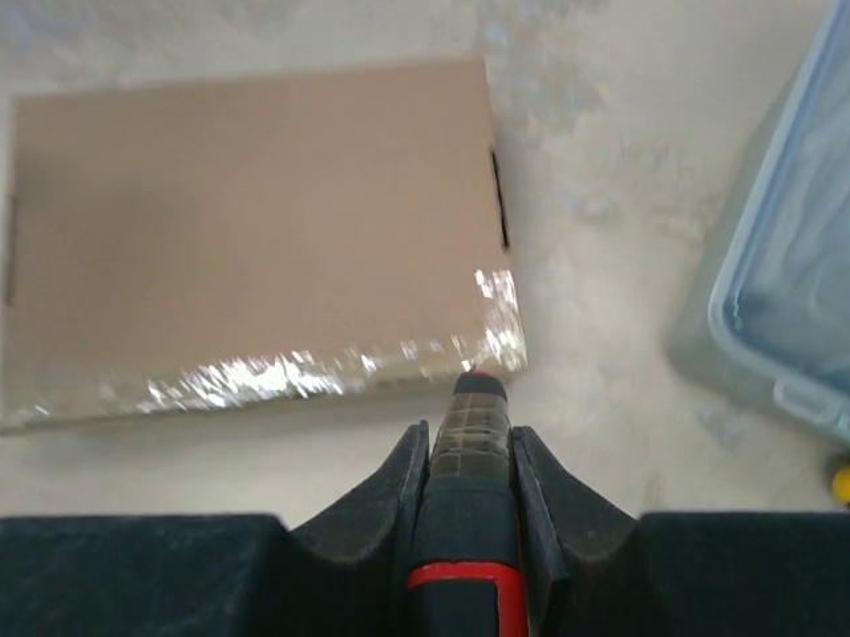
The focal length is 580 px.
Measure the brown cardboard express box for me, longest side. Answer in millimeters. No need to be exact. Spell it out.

two hundred fifty-eight millimetres

